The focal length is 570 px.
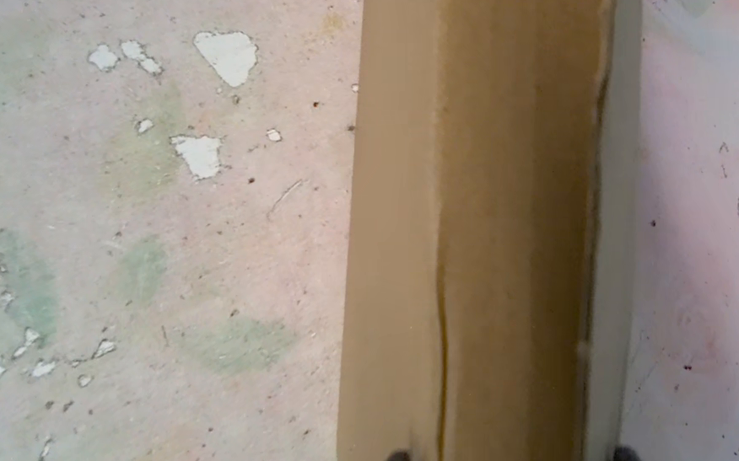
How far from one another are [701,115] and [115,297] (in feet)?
0.887

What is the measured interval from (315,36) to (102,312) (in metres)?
0.113

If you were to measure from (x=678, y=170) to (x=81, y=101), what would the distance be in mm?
255

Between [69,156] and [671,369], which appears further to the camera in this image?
[671,369]

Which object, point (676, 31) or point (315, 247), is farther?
point (676, 31)

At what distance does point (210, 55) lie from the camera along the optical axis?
21.9cm

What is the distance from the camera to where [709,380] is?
266 millimetres

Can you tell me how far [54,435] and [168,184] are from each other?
7.7cm

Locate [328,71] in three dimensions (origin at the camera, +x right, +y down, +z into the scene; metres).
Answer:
(-0.014, -0.059, 0.228)

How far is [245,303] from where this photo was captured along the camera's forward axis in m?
0.221

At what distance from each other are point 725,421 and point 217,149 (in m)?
0.264

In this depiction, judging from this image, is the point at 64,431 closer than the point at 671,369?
Yes

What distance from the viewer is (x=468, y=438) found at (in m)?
0.084

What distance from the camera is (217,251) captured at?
0.219 metres

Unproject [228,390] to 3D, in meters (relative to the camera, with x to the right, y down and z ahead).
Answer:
(-0.044, 0.050, 0.220)

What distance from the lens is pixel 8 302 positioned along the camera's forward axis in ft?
0.680

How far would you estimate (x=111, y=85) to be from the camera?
0.213 metres

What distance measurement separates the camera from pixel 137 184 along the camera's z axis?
0.704 feet

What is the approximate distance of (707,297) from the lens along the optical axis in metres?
0.267

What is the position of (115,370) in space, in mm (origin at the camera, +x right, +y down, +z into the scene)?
(-77, 40, 213)

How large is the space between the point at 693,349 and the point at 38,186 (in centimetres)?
27.6
